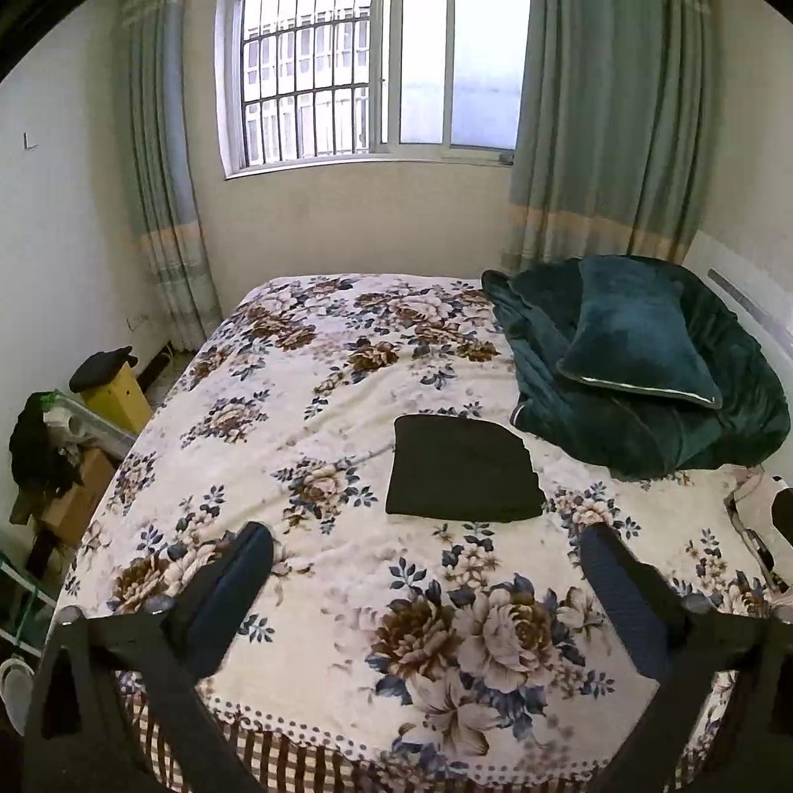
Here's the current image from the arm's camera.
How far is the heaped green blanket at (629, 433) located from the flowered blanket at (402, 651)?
60.9 cm

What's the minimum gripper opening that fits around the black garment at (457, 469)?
29.3 cm

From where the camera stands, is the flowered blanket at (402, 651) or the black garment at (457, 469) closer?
the flowered blanket

